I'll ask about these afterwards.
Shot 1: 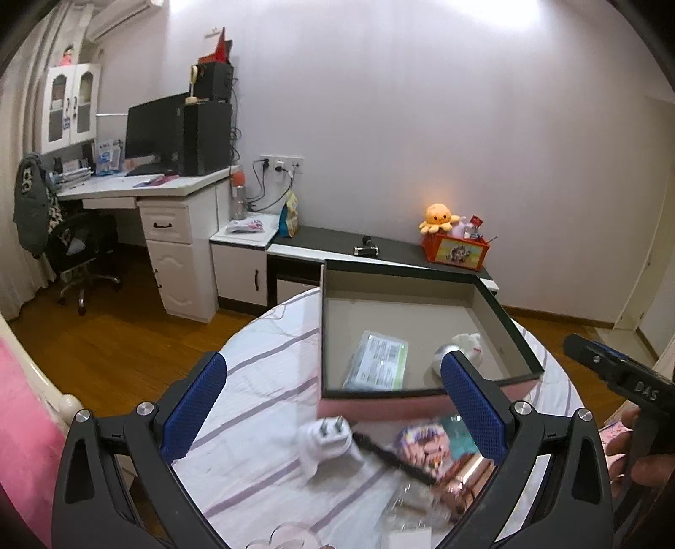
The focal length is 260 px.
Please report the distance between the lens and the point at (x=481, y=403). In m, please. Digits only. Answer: 0.070
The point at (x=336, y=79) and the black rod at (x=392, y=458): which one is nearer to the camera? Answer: black rod at (x=392, y=458)
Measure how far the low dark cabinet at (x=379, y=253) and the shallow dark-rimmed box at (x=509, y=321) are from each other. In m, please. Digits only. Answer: 0.967
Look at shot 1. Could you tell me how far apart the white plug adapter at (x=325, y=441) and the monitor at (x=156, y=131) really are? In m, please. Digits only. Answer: 1.653
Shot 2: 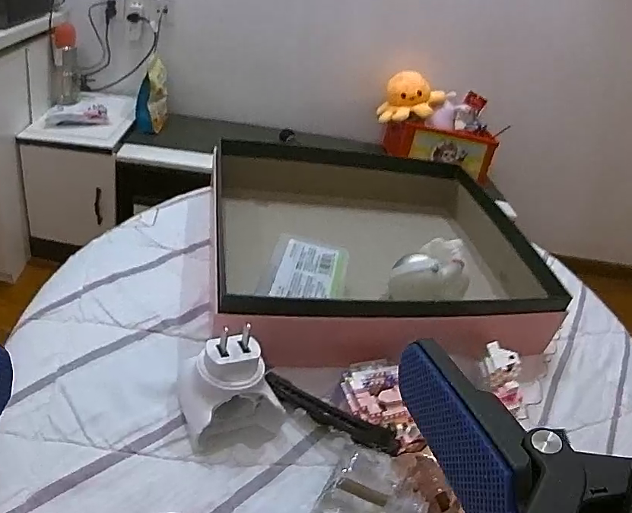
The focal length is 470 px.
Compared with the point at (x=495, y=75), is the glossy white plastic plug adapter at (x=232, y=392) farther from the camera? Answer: nope
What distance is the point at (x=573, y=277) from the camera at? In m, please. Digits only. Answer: 0.481
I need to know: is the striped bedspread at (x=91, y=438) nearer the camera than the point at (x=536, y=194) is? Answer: yep
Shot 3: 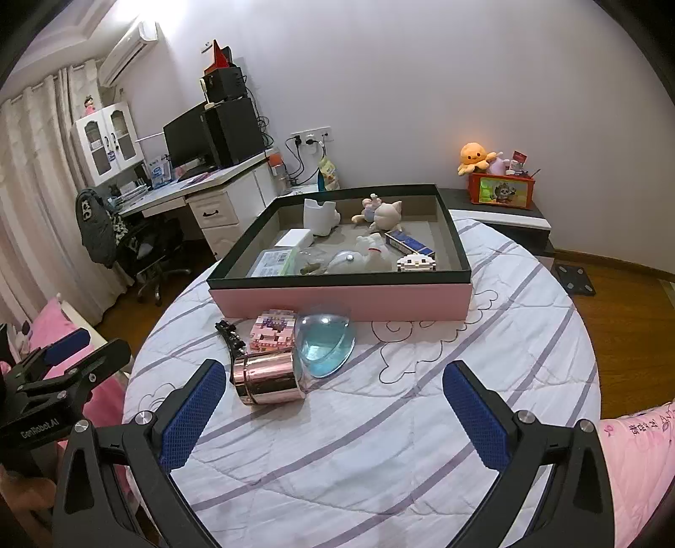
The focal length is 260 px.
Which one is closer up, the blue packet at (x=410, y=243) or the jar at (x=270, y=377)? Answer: jar
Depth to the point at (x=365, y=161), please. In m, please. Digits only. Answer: 1.310
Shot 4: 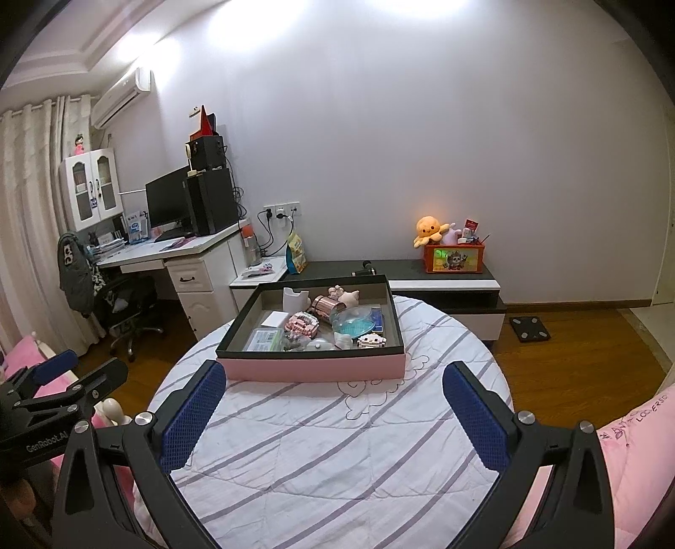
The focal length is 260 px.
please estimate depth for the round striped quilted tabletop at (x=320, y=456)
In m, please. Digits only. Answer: 0.253
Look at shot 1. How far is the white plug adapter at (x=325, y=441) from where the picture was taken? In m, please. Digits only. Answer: 0.173
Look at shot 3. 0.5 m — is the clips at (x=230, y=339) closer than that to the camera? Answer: yep
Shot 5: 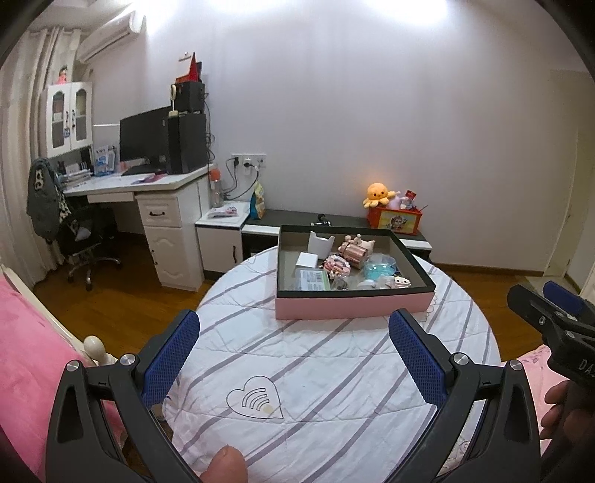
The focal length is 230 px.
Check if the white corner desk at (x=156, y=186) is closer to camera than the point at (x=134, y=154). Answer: yep
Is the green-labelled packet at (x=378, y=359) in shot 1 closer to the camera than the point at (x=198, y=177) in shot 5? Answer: yep
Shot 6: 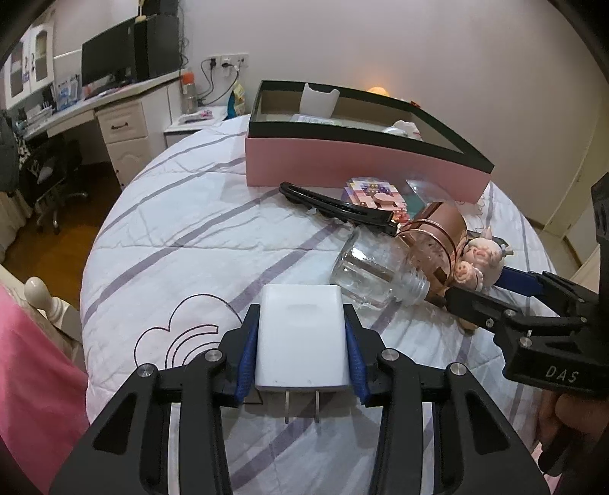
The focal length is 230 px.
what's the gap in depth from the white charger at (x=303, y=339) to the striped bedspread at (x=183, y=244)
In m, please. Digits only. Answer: 0.048
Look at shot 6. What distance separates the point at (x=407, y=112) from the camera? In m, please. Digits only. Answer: 0.350
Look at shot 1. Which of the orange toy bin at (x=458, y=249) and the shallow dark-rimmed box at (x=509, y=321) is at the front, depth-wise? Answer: shallow dark-rimmed box
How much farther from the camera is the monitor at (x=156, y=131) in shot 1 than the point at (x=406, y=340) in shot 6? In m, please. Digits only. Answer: 0.954
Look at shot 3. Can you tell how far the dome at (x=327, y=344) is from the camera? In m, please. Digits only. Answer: 0.245
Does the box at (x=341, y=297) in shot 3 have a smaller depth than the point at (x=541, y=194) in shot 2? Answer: yep
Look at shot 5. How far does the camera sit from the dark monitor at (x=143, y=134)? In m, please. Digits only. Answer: 1.255
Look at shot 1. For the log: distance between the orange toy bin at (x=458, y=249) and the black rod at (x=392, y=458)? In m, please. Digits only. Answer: 1.227
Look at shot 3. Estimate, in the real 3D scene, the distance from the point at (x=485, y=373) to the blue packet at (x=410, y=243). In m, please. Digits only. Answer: 0.187
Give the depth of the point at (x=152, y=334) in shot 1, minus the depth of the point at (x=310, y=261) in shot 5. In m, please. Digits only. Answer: 0.653
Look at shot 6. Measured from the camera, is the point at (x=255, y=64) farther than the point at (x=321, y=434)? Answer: yep
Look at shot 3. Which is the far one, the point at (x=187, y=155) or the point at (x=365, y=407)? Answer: point at (x=187, y=155)
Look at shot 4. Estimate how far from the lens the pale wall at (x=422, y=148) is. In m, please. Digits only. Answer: 1.221
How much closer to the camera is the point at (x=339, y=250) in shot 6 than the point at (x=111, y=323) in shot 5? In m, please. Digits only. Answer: 0.872
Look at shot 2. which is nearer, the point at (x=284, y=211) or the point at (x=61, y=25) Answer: point at (x=284, y=211)
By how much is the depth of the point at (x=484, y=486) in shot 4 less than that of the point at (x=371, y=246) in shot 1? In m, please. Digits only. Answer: 1.058
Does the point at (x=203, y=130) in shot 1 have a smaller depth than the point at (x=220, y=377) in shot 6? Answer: nope
